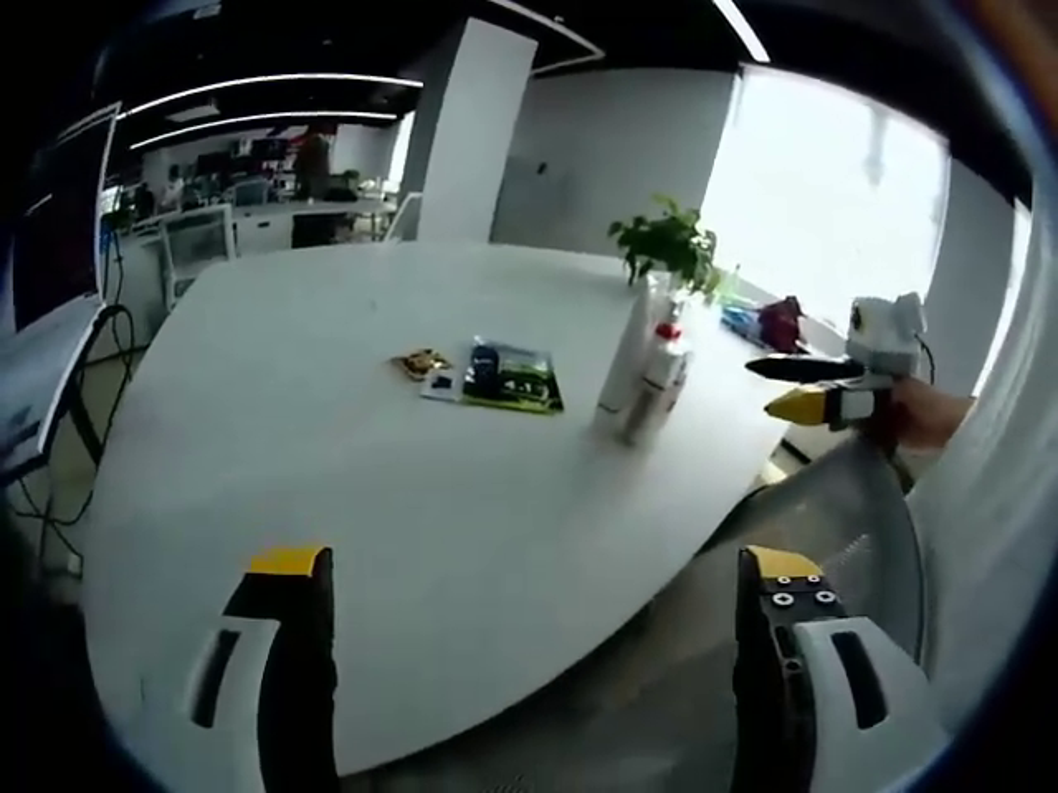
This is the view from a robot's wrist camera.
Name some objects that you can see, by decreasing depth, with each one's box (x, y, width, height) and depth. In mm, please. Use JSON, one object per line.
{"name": "dark red bag", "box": [759, 296, 44, 58], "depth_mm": 1002}
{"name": "green potted plant", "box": [608, 195, 113, 101], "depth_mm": 955}
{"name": "brown snack packet", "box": [390, 349, 61, 33], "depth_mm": 426}
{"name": "white bottle", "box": [595, 276, 73, 154], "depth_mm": 344}
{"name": "white bottle", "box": [620, 302, 71, 144], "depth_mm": 334}

